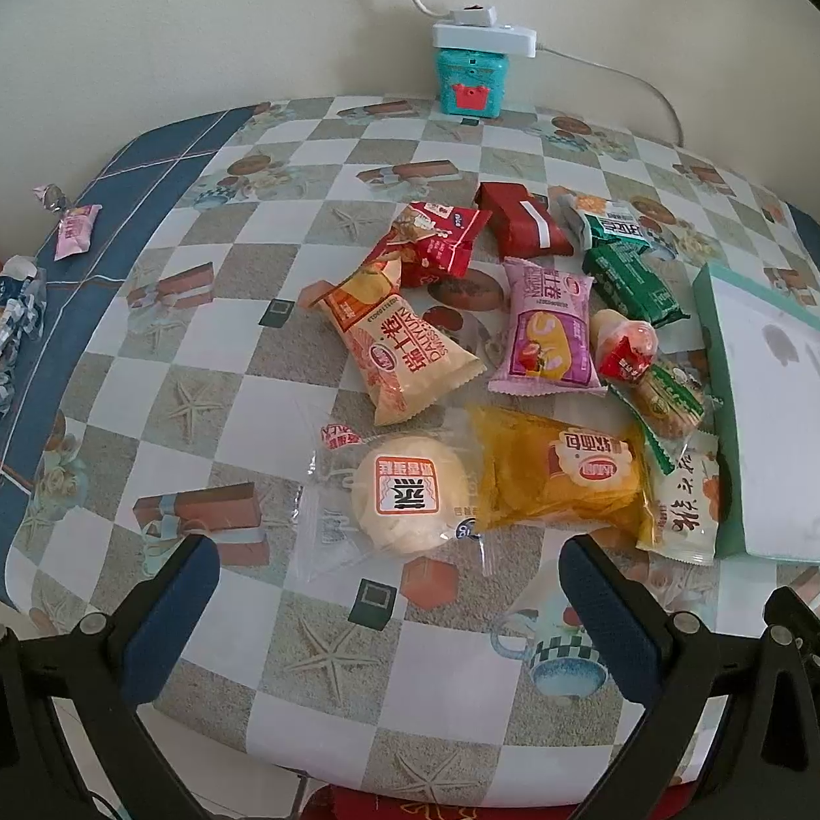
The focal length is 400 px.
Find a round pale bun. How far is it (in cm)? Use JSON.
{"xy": [394, 532], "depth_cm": 17.3}
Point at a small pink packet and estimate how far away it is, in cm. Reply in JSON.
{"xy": [546, 349], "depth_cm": 20.6}
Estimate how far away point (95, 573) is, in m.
0.21
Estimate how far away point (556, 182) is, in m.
0.32
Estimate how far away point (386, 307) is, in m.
0.22
